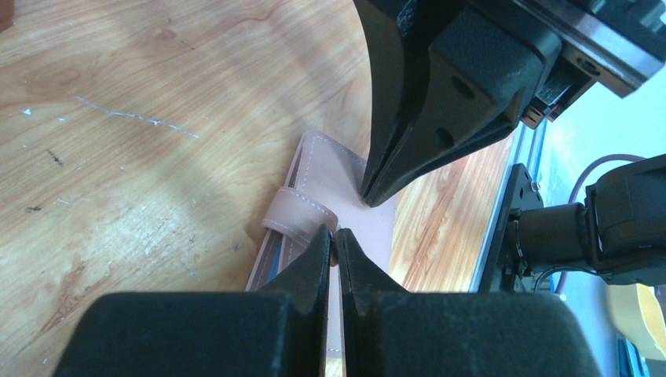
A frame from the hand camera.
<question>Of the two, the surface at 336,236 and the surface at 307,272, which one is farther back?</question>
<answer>The surface at 336,236.</answer>
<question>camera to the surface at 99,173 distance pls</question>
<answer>0.125 metres.</answer>
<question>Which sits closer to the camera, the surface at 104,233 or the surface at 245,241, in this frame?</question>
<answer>The surface at 104,233.</answer>
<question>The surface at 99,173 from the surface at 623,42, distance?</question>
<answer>0.159 metres.</answer>
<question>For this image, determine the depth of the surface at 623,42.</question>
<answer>0.068 metres.</answer>
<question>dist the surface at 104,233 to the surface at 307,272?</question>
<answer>0.082 metres.</answer>
